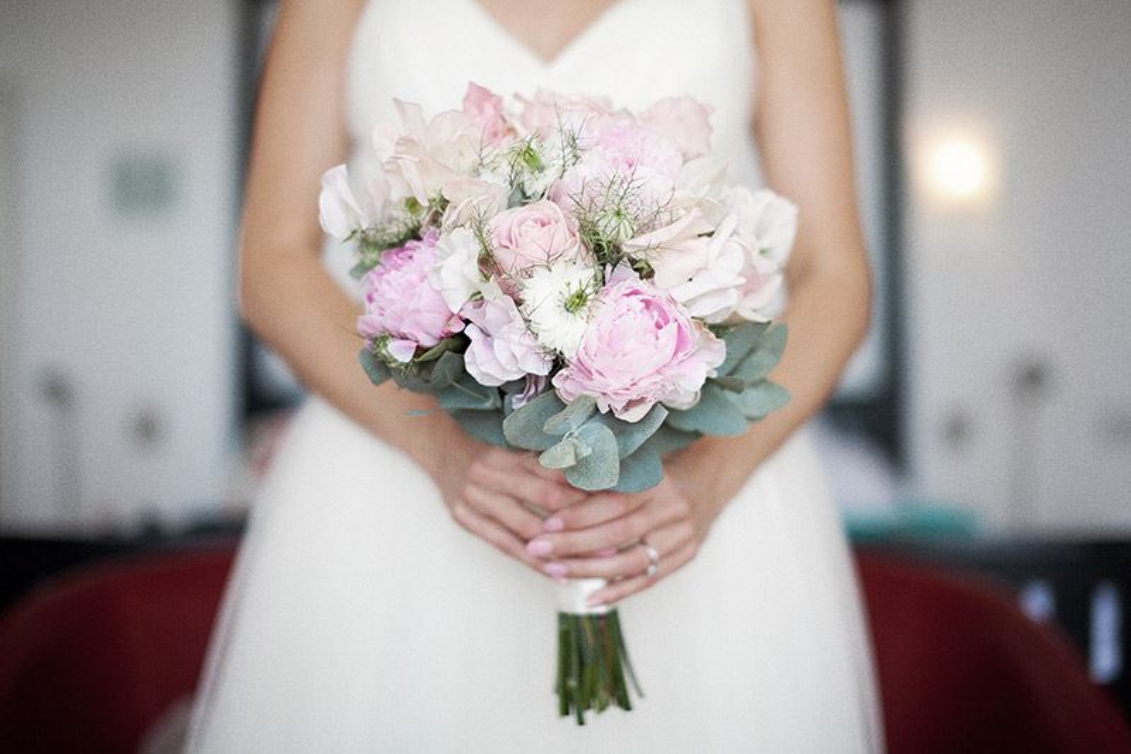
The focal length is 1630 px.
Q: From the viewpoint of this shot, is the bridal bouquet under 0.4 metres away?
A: Nope.
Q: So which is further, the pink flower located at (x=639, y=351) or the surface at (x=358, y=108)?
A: The surface at (x=358, y=108).
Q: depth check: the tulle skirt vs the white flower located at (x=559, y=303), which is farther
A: The tulle skirt.
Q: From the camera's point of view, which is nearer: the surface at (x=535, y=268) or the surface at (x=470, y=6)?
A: The surface at (x=535, y=268).
